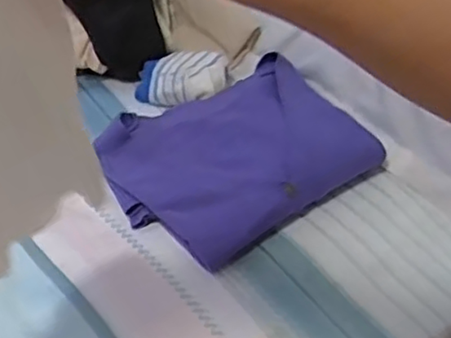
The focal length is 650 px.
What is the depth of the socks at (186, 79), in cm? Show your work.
Edge pixels: (134, 91), (226, 66)
Physical span ≈ 10.9 cm
Span in pixels = √((226 − 134)² + (91 − 66)²) = 95 px
Depth = focal length × physical span / span in pixels = 650 × 10.9 / 95 = 74.6 cm
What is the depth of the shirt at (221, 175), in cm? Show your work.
Edge pixels: (130, 226), (326, 99)
Physical span ≈ 23.5 cm
Span in pixels = √((326 − 130)² + (226 − 99)²) = 234 px
Depth = focal length × physical span / span in pixels = 650 × 23.5 / 234 = 65.3 cm
